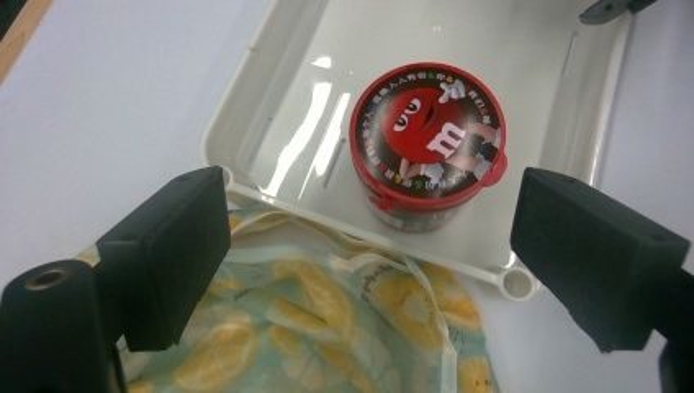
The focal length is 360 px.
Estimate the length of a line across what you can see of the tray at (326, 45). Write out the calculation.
Actual size ≈ 20.6 cm
Edge pixels: (248, 48), (598, 159)
Size in the image = sqrt((598 - 248)^2 + (159 - 48)^2) = 367 px
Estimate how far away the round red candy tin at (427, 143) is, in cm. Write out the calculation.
Actual size ≈ 6.4 cm
Edge pixels: (358, 170), (502, 116)
Size in the image = sqrt((502 - 358)^2 + (170 - 116)^2) = 154 px
Depth = focal length * actual size / size in the image = 360 * 6.4 / 154 = 15.0 cm
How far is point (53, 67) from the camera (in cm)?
29.1
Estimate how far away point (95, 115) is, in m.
0.27
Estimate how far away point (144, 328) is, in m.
0.07
